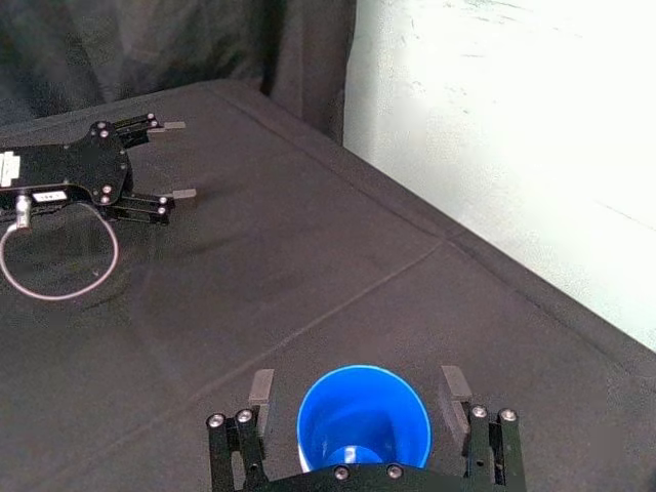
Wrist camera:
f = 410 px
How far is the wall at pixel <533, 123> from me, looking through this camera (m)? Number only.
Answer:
0.615
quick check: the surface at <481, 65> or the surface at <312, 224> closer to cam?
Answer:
surface at <312, 224>
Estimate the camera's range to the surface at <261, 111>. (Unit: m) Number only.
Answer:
0.676
